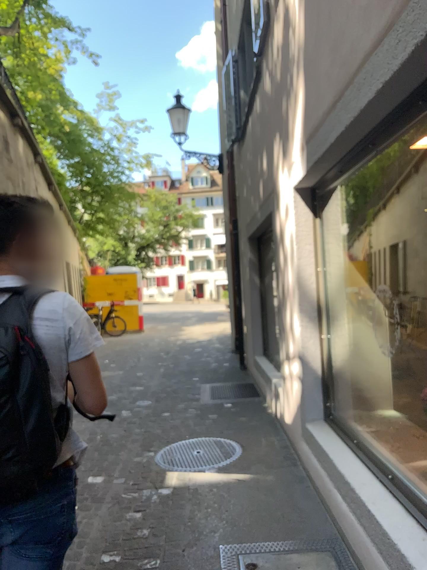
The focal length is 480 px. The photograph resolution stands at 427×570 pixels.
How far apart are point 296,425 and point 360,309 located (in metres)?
1.71

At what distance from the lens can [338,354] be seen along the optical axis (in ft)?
10.7

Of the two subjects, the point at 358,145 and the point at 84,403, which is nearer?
the point at 84,403

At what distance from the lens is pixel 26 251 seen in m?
1.47

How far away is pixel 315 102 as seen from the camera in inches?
103

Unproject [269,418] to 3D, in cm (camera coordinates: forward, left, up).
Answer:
(495, -56, -139)

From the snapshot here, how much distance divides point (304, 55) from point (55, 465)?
2.61 m

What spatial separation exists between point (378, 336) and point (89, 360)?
1507 millimetres

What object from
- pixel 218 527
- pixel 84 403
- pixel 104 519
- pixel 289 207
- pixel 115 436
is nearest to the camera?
pixel 84 403

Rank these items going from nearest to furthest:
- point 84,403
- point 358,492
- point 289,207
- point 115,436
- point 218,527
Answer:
point 84,403 → point 358,492 → point 218,527 → point 289,207 → point 115,436

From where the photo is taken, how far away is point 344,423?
121 inches

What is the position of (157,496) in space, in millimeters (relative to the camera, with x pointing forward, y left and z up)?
(3230, 380, -1431)

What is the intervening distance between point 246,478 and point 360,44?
2.80 meters

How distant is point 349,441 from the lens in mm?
2852

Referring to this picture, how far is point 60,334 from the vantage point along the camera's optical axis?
1.34 meters

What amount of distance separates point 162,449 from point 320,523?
1754 millimetres

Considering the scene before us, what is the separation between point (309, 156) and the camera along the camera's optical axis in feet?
9.25

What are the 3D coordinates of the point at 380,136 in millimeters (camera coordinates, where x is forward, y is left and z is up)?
(2170, -749, 665)

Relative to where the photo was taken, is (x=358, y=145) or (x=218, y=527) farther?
(x=218, y=527)

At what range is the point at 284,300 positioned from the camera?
12.8 feet

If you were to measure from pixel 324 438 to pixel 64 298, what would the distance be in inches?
86.3

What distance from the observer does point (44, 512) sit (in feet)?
4.17
